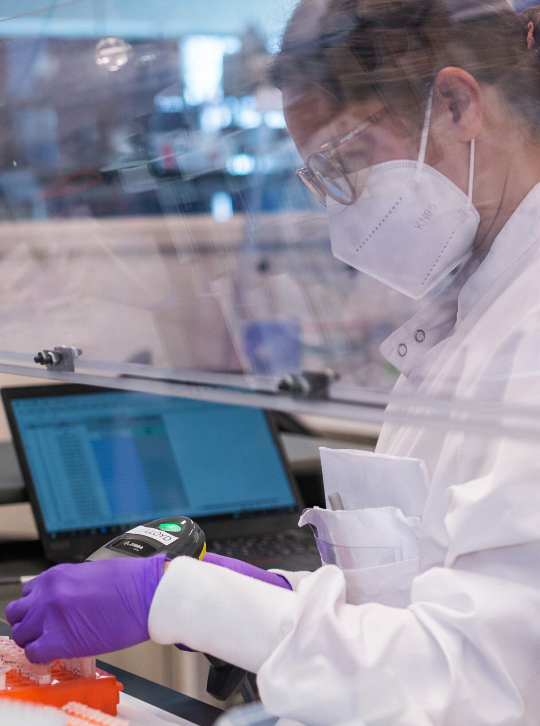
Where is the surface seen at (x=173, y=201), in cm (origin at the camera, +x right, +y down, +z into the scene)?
(-14, -24, 167)

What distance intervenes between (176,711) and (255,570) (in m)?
0.33

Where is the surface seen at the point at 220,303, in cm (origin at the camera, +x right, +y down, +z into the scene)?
(-6, -8, 145)

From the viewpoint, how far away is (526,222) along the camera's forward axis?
135 cm

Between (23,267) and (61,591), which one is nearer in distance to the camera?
(61,591)

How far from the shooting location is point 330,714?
109cm

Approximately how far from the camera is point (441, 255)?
53.4 inches

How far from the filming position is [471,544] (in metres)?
1.17

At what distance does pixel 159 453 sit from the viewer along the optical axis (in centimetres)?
224

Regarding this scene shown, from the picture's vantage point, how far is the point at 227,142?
1626mm

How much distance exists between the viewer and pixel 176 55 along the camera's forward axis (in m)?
1.62

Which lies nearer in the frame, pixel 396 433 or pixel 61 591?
pixel 61 591

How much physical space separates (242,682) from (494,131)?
0.73 meters

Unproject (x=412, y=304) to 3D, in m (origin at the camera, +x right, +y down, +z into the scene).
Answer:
(0.18, -0.08, 1.46)

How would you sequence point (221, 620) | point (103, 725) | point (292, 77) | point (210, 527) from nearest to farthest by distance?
point (103, 725), point (221, 620), point (292, 77), point (210, 527)

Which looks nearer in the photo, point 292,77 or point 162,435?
point 292,77

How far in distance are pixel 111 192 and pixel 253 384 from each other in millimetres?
696

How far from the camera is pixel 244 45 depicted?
157 centimetres

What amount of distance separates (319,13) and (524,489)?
2.07ft

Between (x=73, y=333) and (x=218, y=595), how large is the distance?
47 centimetres

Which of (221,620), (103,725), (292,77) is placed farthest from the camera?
(292,77)

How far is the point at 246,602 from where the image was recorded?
1.20 m

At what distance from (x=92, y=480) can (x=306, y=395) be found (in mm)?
1189
